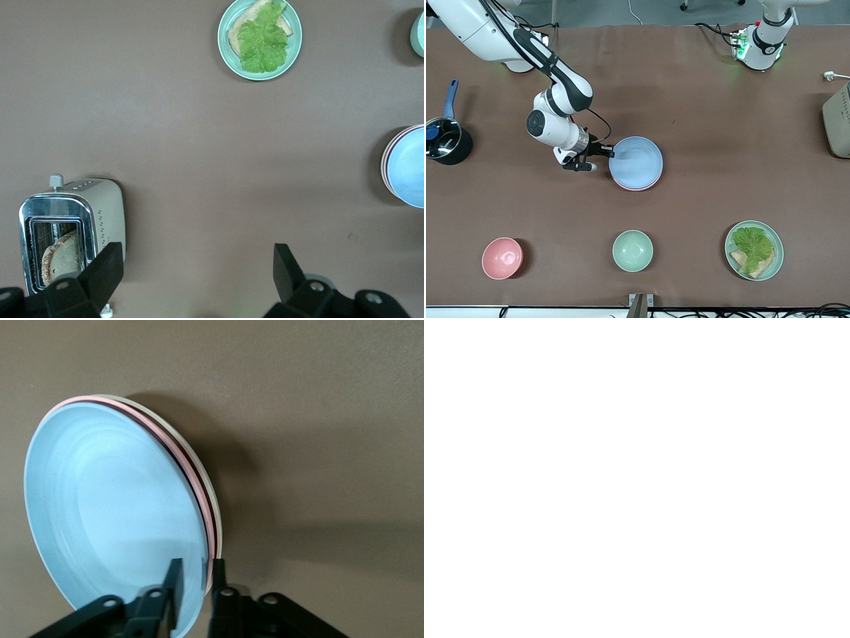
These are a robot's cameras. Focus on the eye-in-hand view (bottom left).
does the camera sit more than 500 millimetres from the blue plate at (113, 512)
True or false?
Answer:
false
How much distance separates the camera from the spot at (68, 343)?
Answer:
about 219 millimetres
Kindly provide the distance between the spot at (68, 343) and the blue plate at (113, 512).
Answer:
about 151 millimetres
depth of the spot at (330, 617)
Answer:
about 180 millimetres
how far is the spot at (330, 617) from the spot at (251, 561) in real life
Answer:
about 66 millimetres
